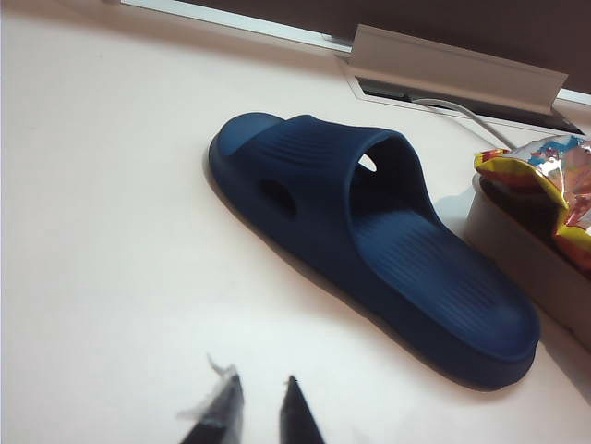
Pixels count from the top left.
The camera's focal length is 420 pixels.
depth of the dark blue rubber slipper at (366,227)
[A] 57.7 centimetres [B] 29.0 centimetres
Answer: B
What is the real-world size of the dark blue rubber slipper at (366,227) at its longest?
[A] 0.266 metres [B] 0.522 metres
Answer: A
